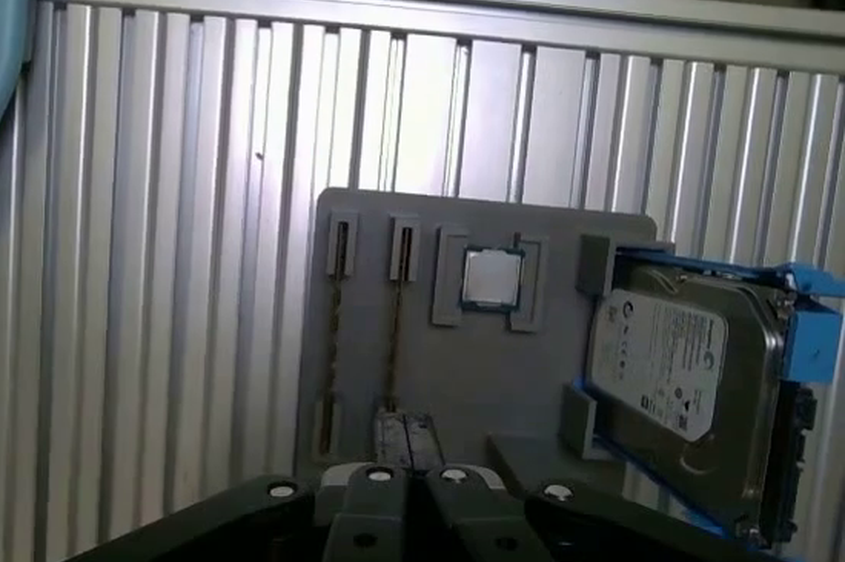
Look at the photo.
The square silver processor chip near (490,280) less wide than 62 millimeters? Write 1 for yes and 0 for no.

1

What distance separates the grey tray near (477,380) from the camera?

around 37.1 centimeters

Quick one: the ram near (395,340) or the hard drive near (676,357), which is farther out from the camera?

the ram

